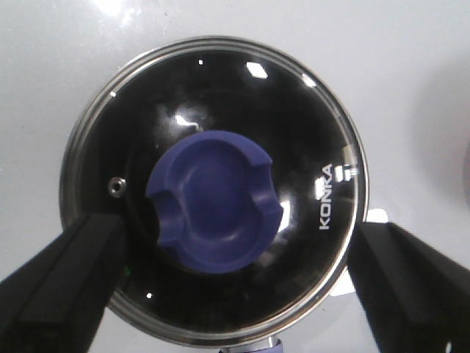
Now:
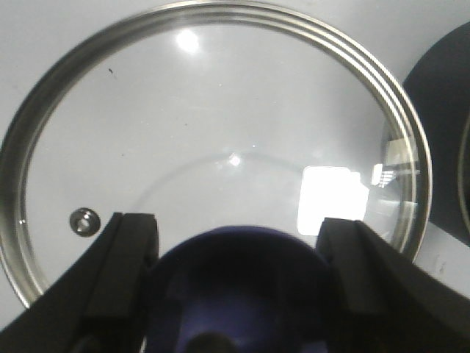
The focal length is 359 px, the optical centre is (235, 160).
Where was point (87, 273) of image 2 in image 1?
on the gripper
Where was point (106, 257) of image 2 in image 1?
on the gripper
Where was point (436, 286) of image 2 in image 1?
on the gripper
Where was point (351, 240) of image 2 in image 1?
on the gripper
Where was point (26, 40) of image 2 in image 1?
out of view
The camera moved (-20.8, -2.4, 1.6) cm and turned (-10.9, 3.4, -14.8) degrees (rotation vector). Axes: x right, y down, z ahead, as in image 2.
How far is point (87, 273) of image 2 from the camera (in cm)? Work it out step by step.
In image 1: it moves with the camera, so can't triangulate
Estimated depth ~ 8.2 cm
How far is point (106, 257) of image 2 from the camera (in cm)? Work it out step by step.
In image 1: it moves with the camera, so can't triangulate
Estimated depth ~ 8.8 cm
